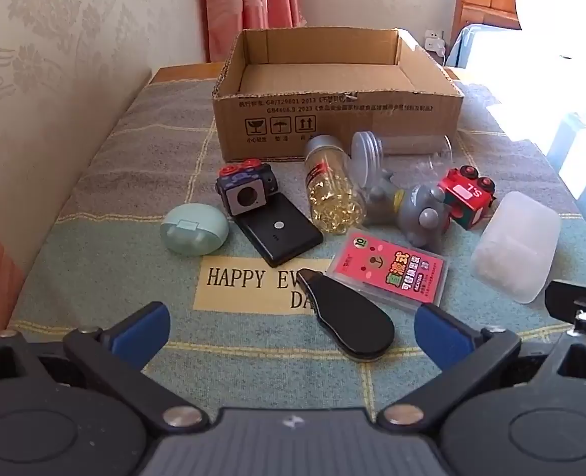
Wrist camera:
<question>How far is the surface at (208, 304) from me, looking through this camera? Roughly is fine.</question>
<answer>About 276 millimeters</answer>
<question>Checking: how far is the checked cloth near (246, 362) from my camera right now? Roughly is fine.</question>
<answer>About 243 millimeters</answer>
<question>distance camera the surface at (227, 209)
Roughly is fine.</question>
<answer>About 322 millimeters</answer>
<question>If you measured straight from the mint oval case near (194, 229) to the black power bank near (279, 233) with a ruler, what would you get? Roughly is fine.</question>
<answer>About 69 millimeters</answer>
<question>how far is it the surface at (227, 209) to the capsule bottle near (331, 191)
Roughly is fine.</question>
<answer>About 91 millimeters</answer>
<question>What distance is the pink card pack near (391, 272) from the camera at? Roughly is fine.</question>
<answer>About 278 millimeters</answer>
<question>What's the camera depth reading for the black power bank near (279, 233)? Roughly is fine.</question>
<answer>About 310 millimeters</answer>
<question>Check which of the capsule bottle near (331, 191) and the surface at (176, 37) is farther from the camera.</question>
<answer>The surface at (176, 37)</answer>
